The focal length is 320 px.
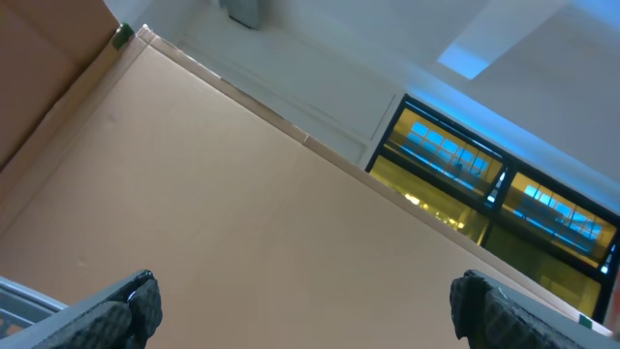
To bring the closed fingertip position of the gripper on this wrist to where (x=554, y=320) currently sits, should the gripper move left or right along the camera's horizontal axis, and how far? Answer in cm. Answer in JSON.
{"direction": "right", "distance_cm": 5.1}

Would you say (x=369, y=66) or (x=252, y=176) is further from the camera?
(x=369, y=66)

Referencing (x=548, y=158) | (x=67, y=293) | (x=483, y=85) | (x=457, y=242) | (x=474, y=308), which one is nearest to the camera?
(x=474, y=308)

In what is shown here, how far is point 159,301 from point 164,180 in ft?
2.448

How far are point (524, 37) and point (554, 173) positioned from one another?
1.443 metres

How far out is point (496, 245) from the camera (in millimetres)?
2606

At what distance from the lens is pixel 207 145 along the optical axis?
2.650 feet

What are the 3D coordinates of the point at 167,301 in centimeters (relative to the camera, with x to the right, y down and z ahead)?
(-33.8, 29.7, 73.2)

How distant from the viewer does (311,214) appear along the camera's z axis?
82.3cm

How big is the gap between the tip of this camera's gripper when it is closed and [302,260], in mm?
729

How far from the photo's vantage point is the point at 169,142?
0.791 metres

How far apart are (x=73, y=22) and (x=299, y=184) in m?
0.603

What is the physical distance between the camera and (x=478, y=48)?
6.467 ft

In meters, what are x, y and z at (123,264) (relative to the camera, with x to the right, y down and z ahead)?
(-0.440, 0.209, 0.731)

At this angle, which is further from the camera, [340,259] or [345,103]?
[345,103]

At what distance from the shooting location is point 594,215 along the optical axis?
2691mm

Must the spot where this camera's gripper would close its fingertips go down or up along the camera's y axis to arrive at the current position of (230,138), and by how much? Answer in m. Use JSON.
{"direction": "up", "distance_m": 0.130}

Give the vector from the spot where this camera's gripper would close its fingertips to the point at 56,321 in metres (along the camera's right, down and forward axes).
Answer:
(-0.051, -0.004, -0.032)

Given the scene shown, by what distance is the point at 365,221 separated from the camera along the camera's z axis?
2.770 ft

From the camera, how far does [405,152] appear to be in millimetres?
2738

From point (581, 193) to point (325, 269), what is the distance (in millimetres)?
2922

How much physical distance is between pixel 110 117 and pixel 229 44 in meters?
2.226

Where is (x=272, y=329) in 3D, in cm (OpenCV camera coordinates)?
(-9.3, 37.4, 76.0)

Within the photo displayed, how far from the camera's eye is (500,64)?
205.1 cm

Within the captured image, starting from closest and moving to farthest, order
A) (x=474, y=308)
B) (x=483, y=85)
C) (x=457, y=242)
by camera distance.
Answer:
(x=474, y=308) < (x=457, y=242) < (x=483, y=85)

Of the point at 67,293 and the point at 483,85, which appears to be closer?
the point at 67,293

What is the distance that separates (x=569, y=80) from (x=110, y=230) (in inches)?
97.41
